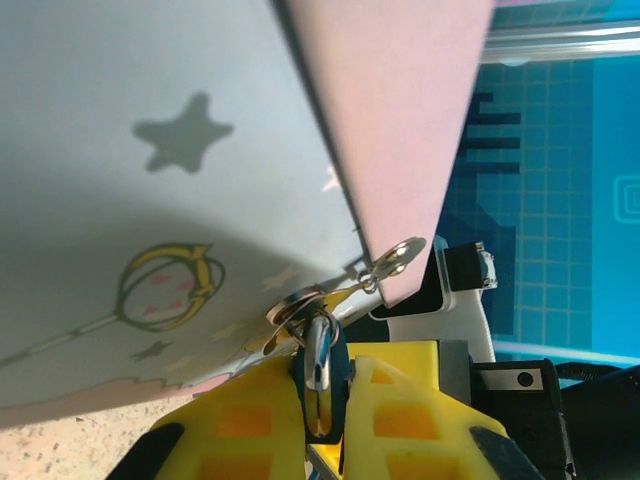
Measured from the camera, the pale blue tin located at (150,150) is 37 mm away.
In camera coordinates, the padlock located at (319,352) has a depth of 72 mm.
Comparing the point at (606,348) with the point at (353,372), the nearer to the camera is the point at (353,372).
In this photo, of the point at (425,309) and the point at (566,308), the more distant one is the point at (566,308).
From the padlock located at (319,352) to the pale blue tin located at (150,150) it is 49 mm.
The distance from the camera to the point at (582,85) comes out to 636 mm.
The distance from the camera to the point at (256,381) is 77 mm.
Straight-line distance, the point at (256,381) to the point at (606,348): 685 mm.
